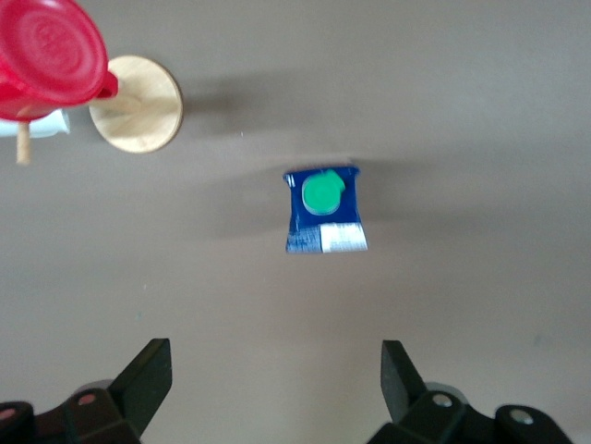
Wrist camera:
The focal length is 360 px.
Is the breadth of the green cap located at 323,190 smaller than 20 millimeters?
no
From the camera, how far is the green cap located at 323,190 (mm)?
305 millimeters
